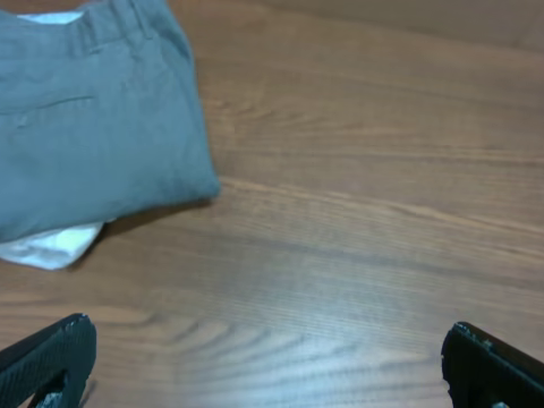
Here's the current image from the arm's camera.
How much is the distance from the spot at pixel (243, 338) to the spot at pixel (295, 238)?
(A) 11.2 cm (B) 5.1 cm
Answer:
A
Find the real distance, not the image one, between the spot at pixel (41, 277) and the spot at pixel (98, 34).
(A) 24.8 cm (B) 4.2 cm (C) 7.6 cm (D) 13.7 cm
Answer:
A
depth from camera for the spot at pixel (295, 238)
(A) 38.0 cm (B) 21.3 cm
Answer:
A
